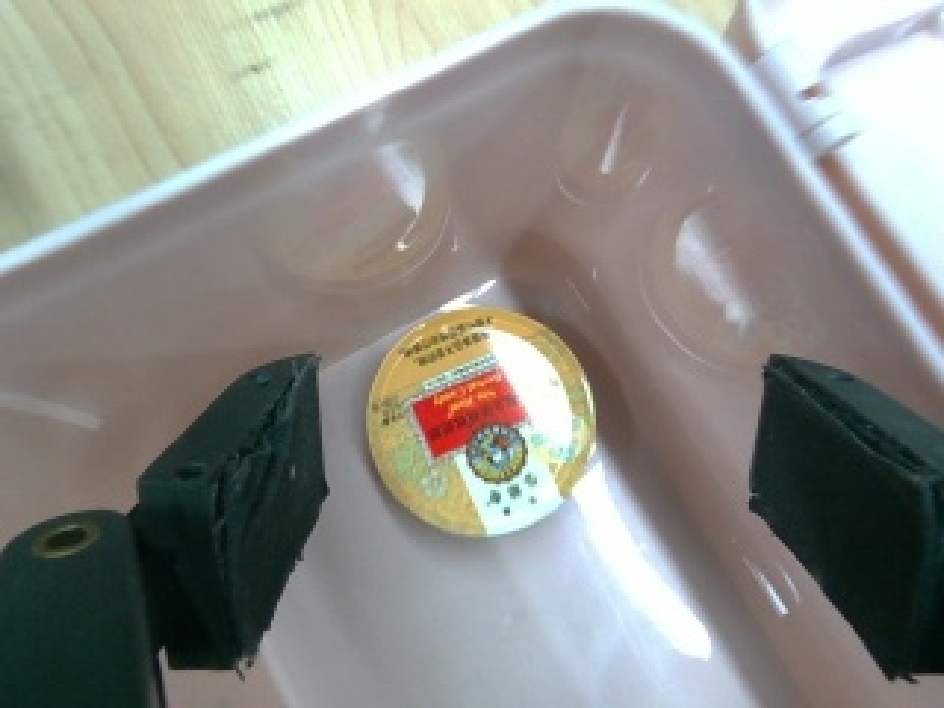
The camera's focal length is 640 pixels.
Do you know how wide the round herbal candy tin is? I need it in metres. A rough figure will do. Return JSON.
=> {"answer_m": 0.07}
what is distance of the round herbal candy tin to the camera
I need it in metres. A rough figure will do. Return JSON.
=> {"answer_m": 0.19}
